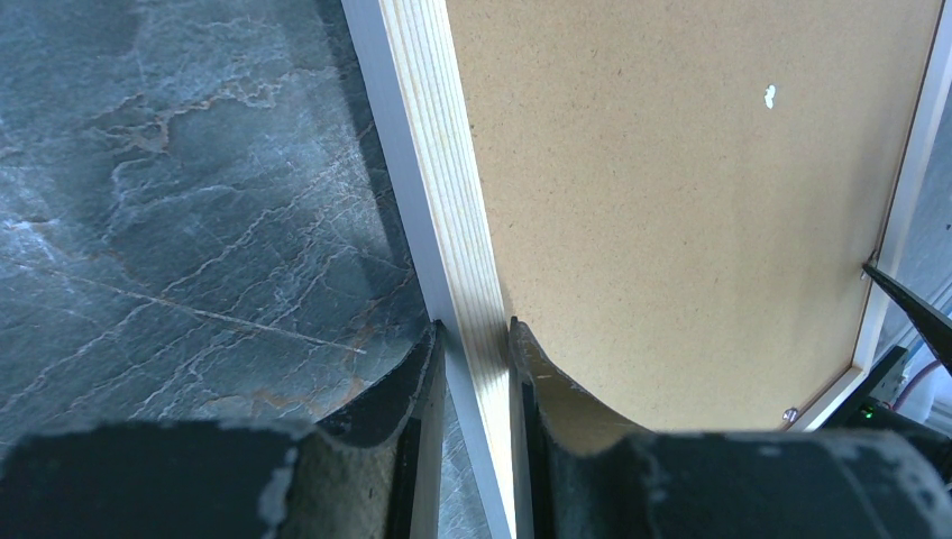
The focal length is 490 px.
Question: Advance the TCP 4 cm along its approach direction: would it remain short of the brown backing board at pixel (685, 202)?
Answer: yes

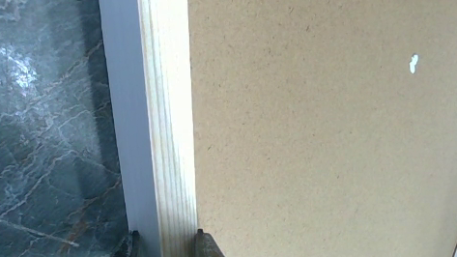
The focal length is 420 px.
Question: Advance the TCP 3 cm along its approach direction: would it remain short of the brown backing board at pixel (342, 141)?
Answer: yes

